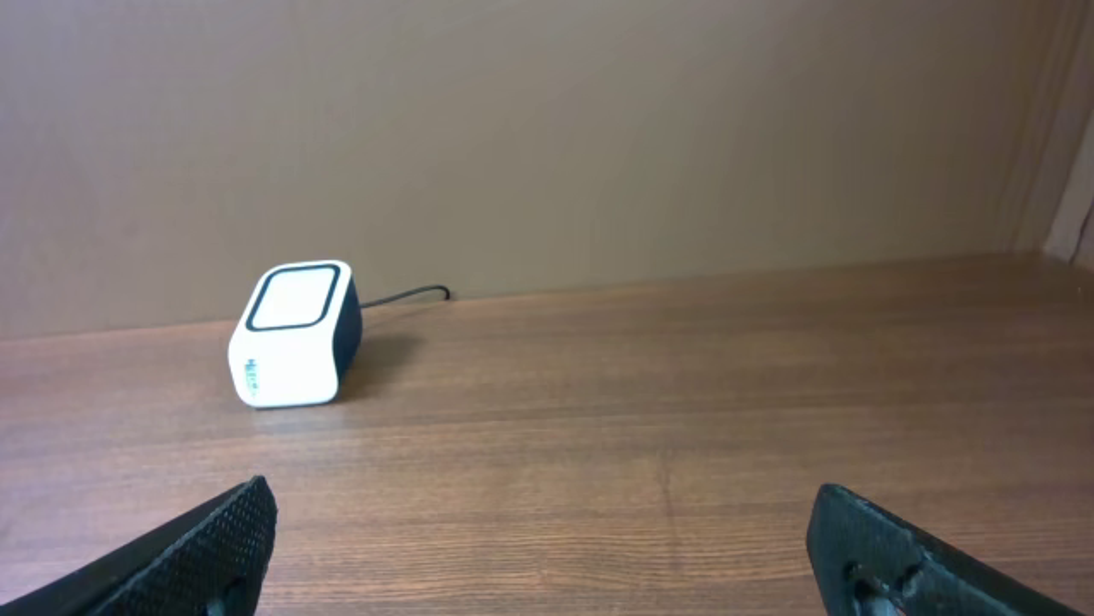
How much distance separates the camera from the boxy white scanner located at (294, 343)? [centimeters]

About 45.4 cm.

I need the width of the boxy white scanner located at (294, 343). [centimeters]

About 10.9 cm.

